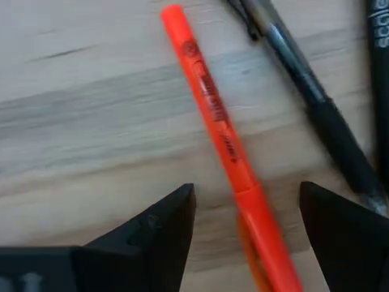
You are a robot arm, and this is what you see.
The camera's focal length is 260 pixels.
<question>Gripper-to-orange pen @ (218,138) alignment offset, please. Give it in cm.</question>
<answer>left 1.1, up 2.6</answer>
